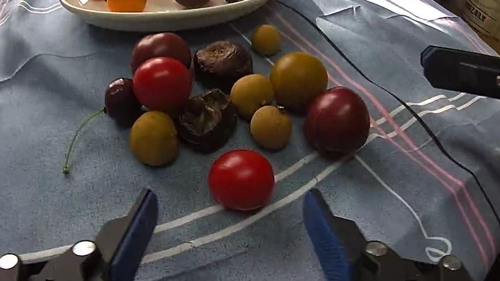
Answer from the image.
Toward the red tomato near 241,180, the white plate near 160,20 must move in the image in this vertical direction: down.
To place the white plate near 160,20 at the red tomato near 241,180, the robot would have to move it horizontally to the right in the image.
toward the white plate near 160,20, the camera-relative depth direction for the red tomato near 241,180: farther
